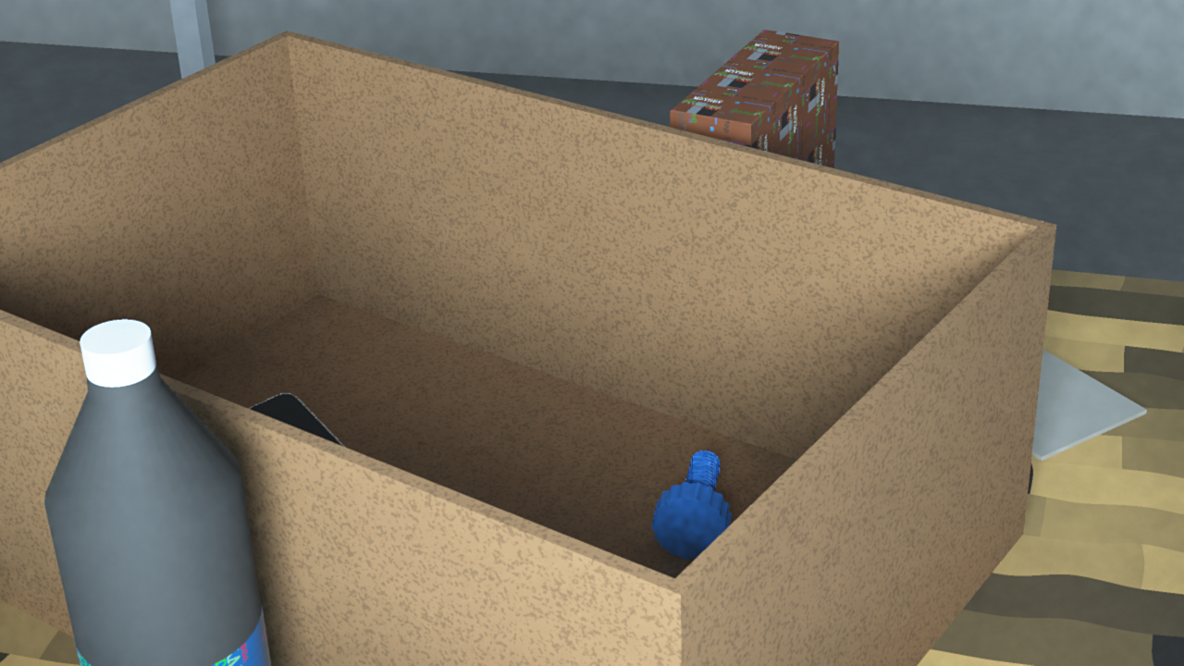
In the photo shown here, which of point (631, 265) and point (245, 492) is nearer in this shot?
point (245, 492)

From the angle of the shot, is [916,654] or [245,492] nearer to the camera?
[245,492]

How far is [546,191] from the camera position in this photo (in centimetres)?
127.2

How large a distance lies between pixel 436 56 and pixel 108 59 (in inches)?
27.90

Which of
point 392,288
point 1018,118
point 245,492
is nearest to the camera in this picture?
point 245,492

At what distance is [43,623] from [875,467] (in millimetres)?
527

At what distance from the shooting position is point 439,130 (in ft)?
4.285

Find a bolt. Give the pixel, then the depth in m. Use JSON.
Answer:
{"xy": [692, 510], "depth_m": 1.135}

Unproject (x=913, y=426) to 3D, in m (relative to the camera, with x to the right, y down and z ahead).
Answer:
(0.166, 0.049, 0.957)

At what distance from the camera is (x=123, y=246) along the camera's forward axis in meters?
1.277

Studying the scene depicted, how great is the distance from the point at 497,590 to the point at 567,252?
46.7cm

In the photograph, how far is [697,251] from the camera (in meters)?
1.216

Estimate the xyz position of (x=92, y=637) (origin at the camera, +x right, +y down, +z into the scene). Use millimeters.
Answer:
(-227, 139, 841)

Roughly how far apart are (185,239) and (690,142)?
1.268ft

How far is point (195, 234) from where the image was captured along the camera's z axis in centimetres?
133.2

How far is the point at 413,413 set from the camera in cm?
131.1

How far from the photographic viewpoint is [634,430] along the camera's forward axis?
4.208ft

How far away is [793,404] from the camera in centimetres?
122.6
